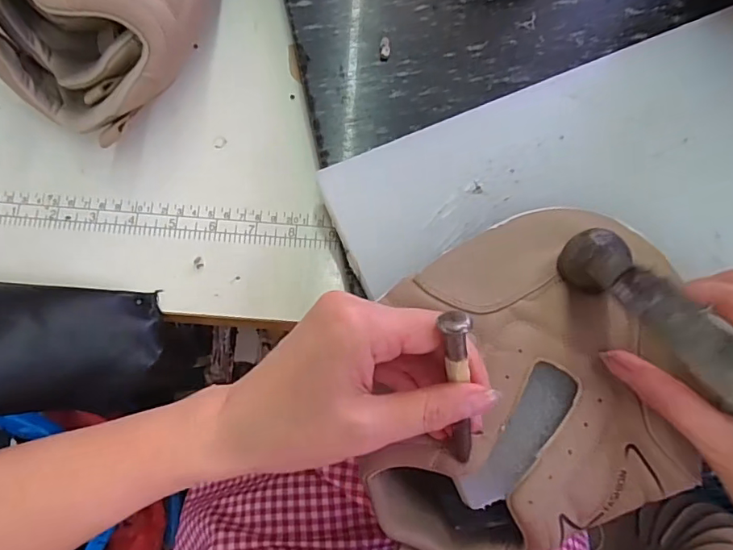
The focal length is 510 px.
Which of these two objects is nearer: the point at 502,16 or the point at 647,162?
the point at 647,162

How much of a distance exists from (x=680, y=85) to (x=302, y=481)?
0.375 metres

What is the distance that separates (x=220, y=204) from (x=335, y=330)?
154mm

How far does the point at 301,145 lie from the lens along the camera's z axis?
1.093ft

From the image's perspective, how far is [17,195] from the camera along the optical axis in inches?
12.02

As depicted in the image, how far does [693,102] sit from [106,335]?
0.371 metres

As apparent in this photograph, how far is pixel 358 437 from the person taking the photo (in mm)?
203

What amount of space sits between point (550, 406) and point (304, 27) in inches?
10.82

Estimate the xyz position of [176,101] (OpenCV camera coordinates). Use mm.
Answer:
(-128, -117, 332)

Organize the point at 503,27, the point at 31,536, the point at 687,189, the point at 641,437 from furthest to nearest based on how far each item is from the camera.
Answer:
the point at 503,27
the point at 687,189
the point at 641,437
the point at 31,536

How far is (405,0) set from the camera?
345mm

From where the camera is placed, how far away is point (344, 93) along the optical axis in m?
0.324

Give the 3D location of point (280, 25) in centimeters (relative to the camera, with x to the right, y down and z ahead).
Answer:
(-6.1, -17.4, 35.2)

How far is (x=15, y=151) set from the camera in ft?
1.025

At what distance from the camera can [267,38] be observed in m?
0.350

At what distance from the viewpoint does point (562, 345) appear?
27.2cm

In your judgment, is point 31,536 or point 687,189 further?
point 687,189

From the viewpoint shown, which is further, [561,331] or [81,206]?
[81,206]

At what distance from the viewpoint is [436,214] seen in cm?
29.0

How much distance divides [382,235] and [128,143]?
0.593 feet

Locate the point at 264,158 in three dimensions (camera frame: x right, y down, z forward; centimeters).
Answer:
(-6.7, -7.7, 33.0)

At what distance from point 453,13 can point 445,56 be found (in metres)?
0.034

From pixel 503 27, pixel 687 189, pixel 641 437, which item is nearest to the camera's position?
pixel 641 437
